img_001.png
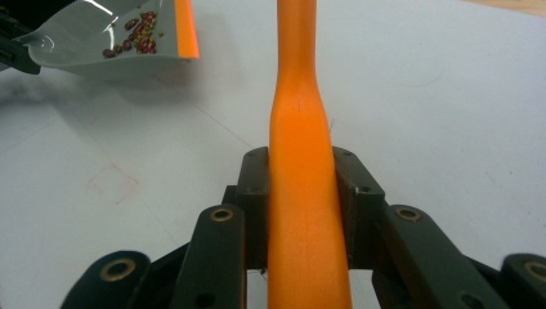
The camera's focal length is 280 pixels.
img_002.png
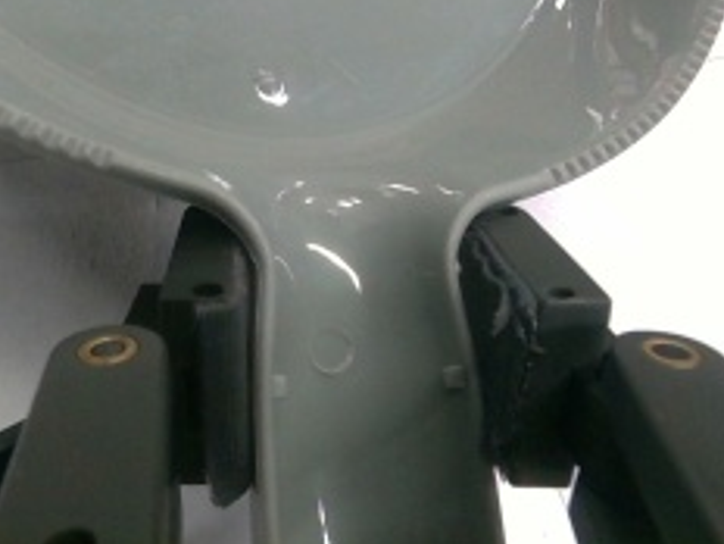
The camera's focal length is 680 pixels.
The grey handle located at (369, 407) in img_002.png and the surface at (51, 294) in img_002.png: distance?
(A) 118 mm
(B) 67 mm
(B)
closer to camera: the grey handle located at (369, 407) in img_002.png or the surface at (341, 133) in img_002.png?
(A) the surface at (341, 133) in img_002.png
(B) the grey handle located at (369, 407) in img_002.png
(B)
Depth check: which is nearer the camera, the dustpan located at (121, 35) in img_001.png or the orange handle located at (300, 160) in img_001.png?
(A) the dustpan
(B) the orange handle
(B)
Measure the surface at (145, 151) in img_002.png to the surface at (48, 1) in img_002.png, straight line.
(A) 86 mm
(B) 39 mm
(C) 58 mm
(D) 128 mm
(B)
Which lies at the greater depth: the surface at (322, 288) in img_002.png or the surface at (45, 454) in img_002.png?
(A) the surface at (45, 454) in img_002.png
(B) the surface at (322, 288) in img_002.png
(B)
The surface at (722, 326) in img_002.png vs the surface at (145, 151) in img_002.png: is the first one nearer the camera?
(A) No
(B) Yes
(A)
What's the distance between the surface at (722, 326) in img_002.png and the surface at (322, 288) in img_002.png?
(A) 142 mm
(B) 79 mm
(A)
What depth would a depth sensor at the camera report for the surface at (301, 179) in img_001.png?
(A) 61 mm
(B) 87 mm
(B)
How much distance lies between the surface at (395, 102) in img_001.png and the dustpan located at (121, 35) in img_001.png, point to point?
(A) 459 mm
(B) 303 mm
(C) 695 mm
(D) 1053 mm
(B)
